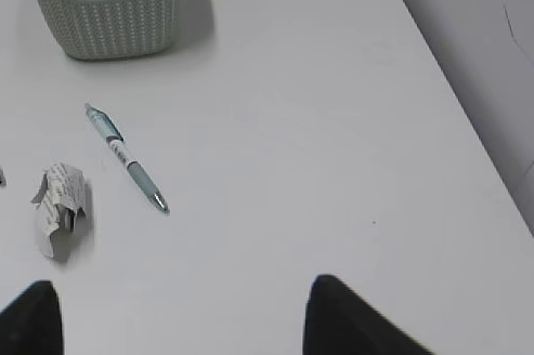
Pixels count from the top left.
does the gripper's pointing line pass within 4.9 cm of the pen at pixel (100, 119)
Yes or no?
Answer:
No.
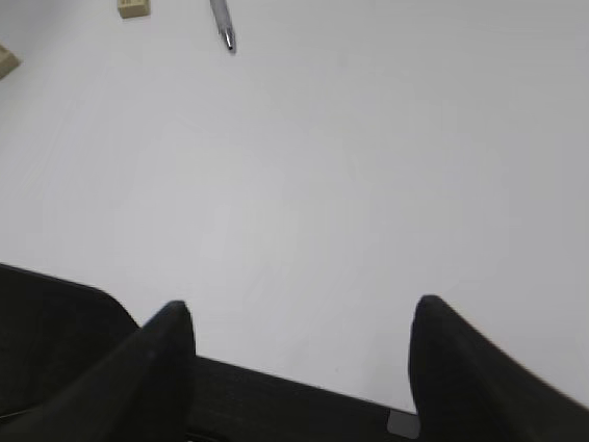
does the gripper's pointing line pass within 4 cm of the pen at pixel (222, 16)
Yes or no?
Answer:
No.
